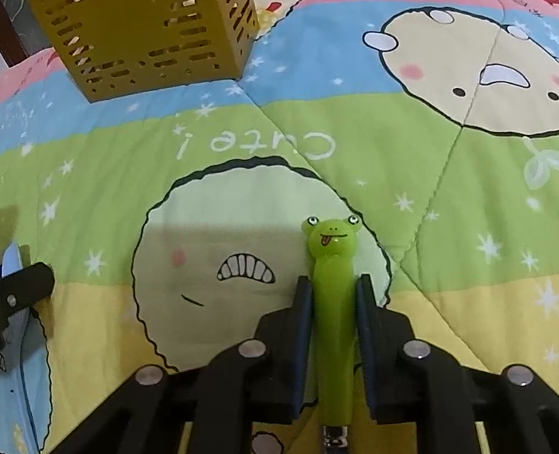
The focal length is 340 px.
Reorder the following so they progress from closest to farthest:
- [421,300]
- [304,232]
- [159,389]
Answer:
[159,389]
[421,300]
[304,232]

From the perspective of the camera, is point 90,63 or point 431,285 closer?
point 431,285

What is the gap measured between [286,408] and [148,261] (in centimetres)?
10.8

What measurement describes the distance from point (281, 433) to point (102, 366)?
85mm

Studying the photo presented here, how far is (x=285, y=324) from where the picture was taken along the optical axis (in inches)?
3.67

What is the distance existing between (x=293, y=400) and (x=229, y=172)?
0.12m

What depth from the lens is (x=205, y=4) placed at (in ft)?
0.56

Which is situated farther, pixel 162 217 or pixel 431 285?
pixel 162 217

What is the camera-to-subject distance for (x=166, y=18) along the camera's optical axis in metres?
0.18

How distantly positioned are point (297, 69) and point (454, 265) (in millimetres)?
156

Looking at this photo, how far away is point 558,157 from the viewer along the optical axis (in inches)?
5.01

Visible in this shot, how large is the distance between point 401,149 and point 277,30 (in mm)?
158

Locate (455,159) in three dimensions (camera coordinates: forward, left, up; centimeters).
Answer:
(14.4, -8.3, 3.2)

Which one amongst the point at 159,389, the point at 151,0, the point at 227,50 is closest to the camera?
the point at 159,389

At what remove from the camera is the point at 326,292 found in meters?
0.12

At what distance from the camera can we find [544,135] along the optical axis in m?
0.14

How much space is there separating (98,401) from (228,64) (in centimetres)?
21.4

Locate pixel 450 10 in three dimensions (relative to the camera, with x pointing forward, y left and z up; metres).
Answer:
(0.208, -0.133, 0.176)

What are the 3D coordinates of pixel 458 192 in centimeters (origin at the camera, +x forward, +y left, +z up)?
(13.6, -7.9, 1.5)

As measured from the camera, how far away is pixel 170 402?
0.229ft

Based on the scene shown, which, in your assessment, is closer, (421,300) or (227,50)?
(421,300)

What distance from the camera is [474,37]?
18.7 centimetres

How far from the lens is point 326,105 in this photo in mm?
181
